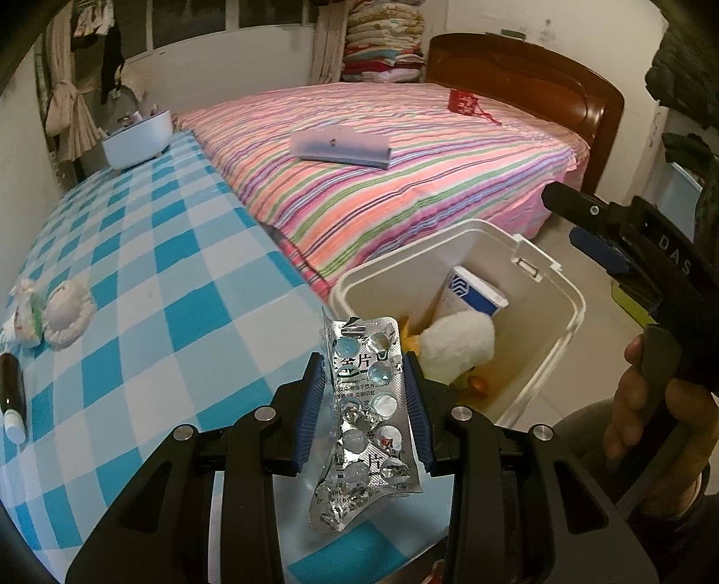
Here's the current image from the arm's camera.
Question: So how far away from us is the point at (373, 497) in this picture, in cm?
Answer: 8.2 centimetres

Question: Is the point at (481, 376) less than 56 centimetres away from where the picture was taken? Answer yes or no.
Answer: yes

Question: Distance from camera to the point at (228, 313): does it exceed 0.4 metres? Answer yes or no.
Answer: no

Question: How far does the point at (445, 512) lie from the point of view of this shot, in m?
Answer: 0.114 metres

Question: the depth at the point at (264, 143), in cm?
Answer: 47.5 centimetres

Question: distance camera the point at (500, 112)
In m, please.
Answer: 1.124 metres

